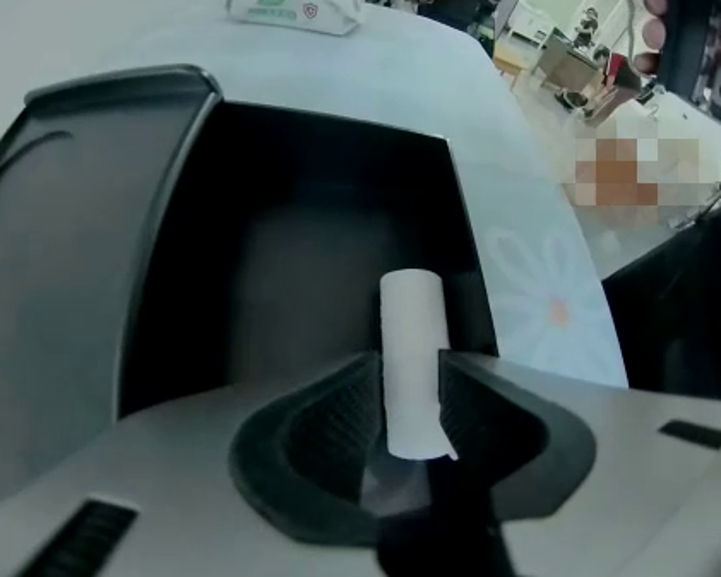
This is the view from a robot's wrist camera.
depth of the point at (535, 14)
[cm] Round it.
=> 153
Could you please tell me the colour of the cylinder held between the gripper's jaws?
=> The cylinder is white.
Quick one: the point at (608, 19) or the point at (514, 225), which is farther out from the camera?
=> point at (608, 19)
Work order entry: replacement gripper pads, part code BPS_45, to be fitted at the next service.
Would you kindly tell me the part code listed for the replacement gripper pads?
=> The part code listed for the replacement gripper pads is BPS_45.
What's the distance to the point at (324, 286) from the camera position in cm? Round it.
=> 15
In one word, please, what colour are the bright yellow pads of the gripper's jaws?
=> Black
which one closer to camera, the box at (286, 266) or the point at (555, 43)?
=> box at (286, 266)
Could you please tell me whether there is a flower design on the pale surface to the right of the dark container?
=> Yes, there is a flower design on that pale surface.
